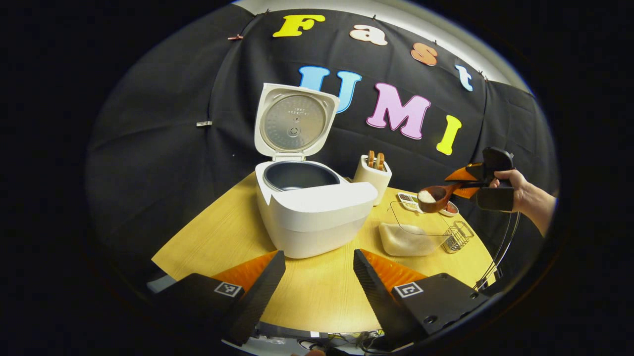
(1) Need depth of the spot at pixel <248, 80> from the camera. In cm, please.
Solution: 65.2 centimetres
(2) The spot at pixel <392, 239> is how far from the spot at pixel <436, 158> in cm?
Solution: 76.9 centimetres
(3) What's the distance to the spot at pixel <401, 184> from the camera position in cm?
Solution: 88.0 centimetres
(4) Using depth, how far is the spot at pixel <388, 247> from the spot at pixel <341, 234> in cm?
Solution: 17.6 centimetres
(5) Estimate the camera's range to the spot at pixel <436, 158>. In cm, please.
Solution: 79.0 centimetres
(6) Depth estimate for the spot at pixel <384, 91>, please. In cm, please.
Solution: 66.5 centimetres
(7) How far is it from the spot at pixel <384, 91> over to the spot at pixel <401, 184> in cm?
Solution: 62.6 centimetres
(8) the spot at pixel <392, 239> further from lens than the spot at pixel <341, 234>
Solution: yes
